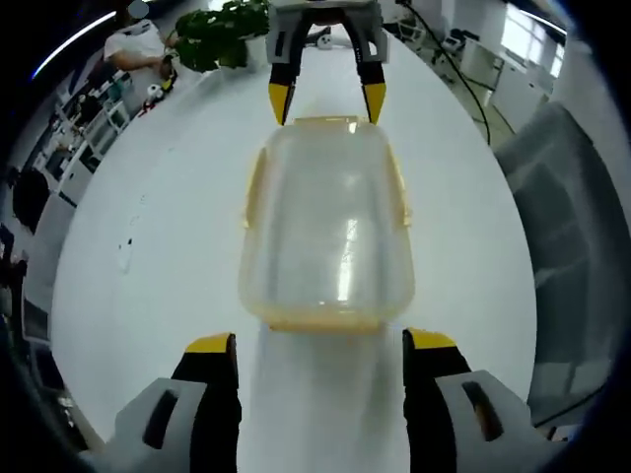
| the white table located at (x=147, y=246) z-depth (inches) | 9 |
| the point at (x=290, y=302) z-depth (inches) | 7 |
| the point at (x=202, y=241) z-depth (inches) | 9 |
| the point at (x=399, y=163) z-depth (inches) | 10 |
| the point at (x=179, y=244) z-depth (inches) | 9 |
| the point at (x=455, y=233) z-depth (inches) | 8 |
